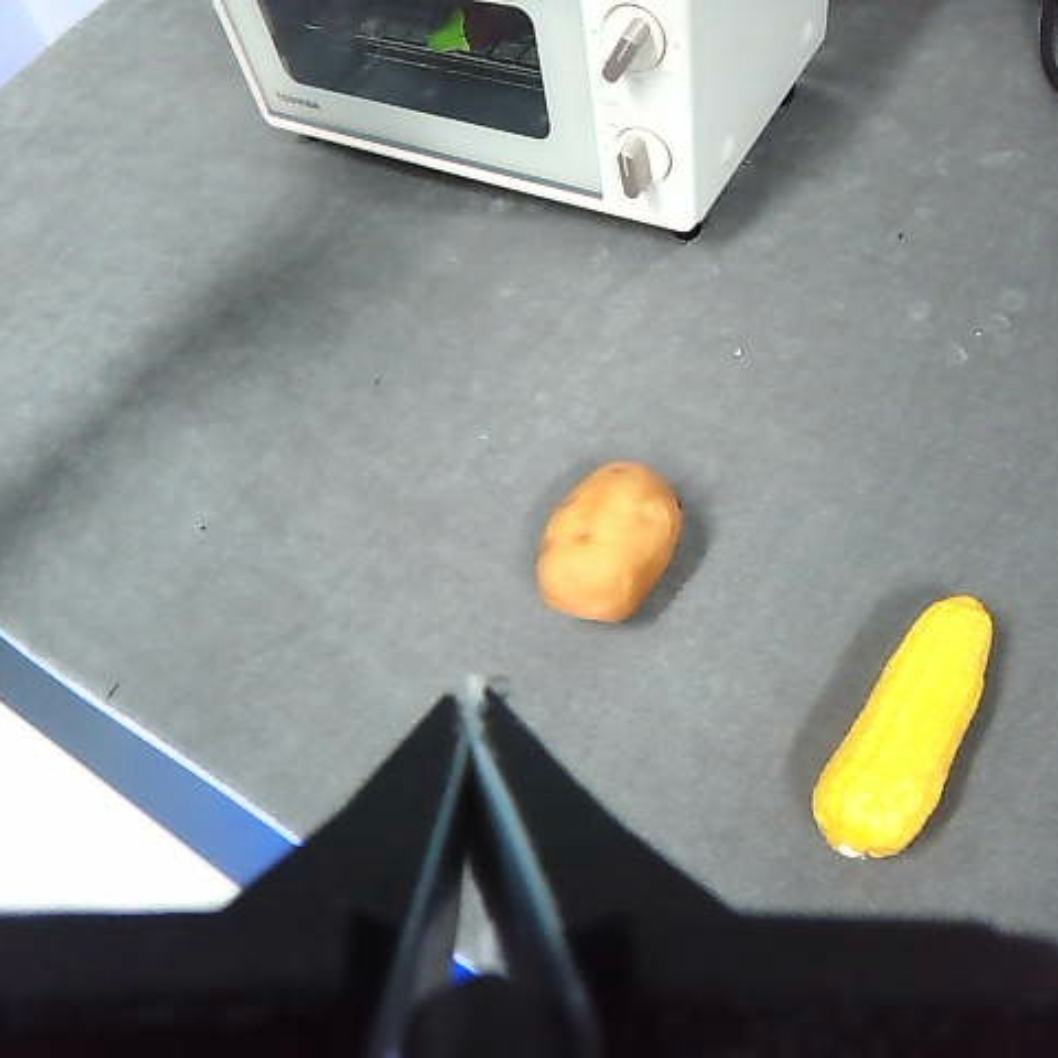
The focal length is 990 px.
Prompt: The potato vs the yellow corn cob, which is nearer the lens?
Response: Depth-wise, of the potato and the yellow corn cob, the nearer is the yellow corn cob.

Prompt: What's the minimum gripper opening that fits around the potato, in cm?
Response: Side to side, the width of the potato is about 6.0 centimetres.

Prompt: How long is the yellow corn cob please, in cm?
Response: At its longest, the yellow corn cob measures roughly 12.8 centimetres.

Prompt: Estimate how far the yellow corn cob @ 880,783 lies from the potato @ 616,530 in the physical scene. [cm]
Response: As the crow flies, the potato @ 616,530 to the yellow corn cob @ 880,783 is 16.0 centimetres.

